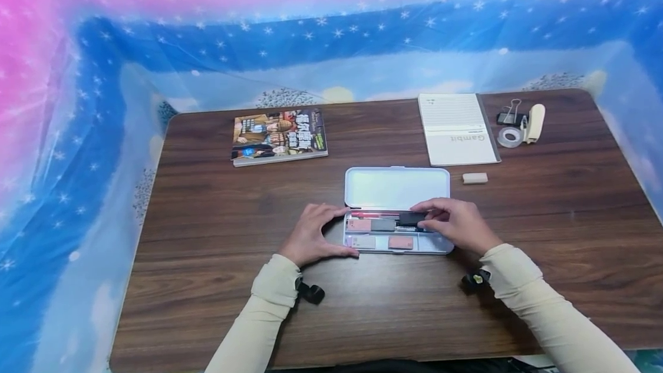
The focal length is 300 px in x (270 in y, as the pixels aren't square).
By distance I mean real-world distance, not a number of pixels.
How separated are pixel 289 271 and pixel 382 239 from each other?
0.589 feet

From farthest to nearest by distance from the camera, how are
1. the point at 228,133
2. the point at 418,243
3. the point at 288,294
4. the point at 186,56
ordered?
the point at 228,133 → the point at 186,56 → the point at 418,243 → the point at 288,294

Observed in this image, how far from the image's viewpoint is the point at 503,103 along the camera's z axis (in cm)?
69.0

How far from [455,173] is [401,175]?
0.132m

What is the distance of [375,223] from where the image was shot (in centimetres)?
54.9

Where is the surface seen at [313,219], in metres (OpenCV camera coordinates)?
(-0.032, 0.064, 0.519)

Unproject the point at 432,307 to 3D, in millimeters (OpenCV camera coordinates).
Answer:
(173, 230, 488)

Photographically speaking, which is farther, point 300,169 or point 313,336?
point 300,169

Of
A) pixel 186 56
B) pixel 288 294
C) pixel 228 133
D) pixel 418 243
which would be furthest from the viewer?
pixel 228 133

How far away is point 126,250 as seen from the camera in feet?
1.774

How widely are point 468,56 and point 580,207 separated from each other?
410 millimetres

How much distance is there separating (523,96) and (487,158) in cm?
24.5

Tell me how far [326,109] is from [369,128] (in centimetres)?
12.1

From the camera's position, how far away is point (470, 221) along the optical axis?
448 mm

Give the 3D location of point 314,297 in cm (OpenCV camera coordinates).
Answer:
(-2.9, 20.9, 49.2)

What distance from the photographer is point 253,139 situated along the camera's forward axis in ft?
2.184

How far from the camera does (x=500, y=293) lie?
0.411m

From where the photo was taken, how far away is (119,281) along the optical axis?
52.7cm

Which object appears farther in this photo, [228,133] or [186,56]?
[228,133]

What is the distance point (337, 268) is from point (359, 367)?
172 millimetres

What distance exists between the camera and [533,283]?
392mm

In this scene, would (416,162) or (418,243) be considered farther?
(416,162)

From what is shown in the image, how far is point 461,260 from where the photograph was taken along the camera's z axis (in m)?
0.519
